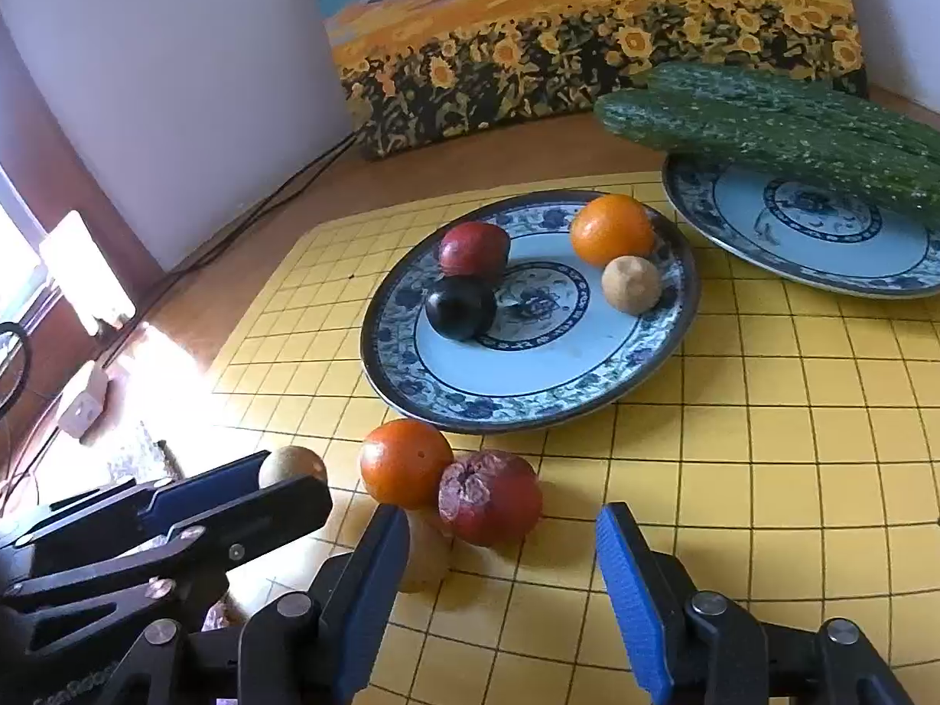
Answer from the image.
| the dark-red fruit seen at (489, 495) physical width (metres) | 0.030 |
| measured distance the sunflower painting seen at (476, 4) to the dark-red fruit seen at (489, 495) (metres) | 0.414 |
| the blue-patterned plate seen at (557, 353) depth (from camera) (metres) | 0.184 |
